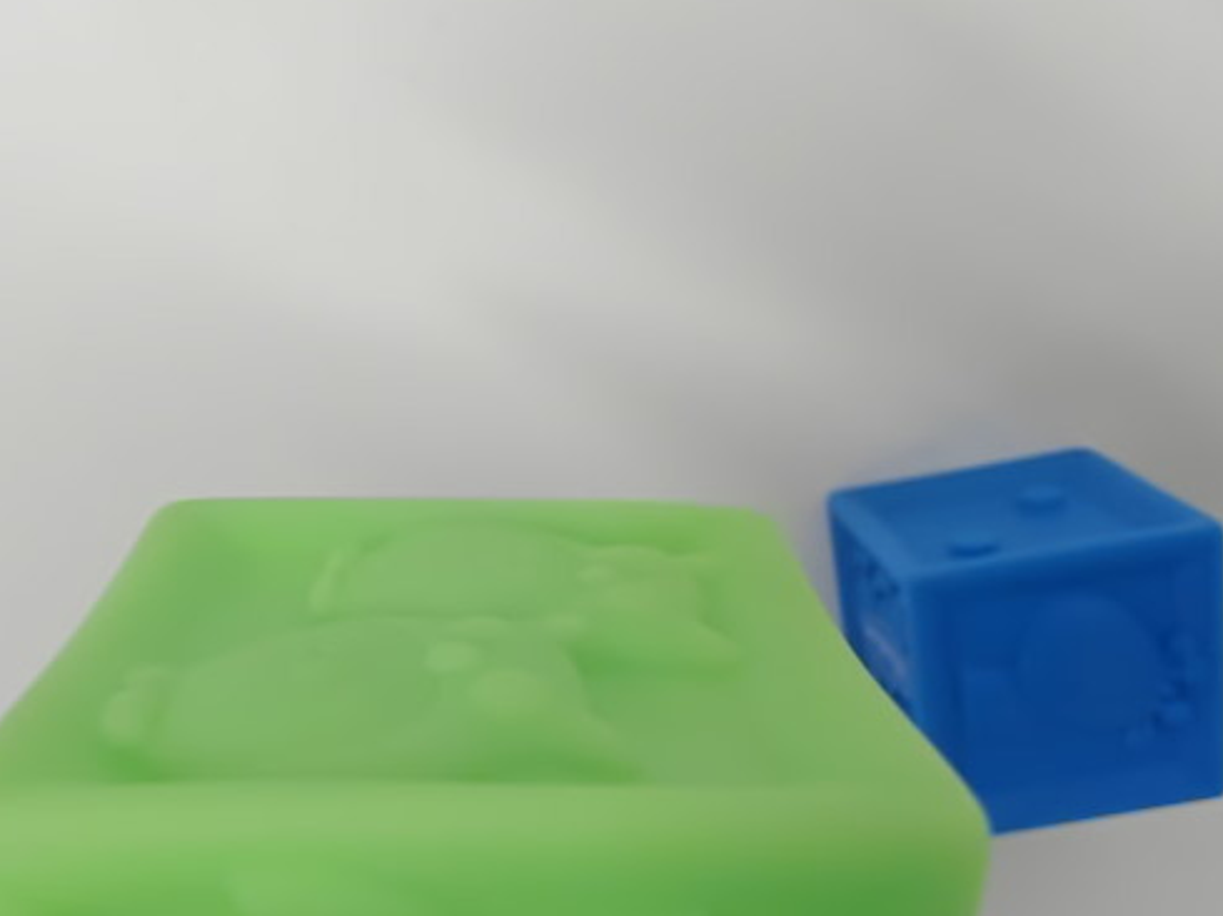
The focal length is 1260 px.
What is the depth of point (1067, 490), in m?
0.246
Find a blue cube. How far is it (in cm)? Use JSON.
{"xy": [1037, 602], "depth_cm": 22.0}
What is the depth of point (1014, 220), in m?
0.250
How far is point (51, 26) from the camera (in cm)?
23.7
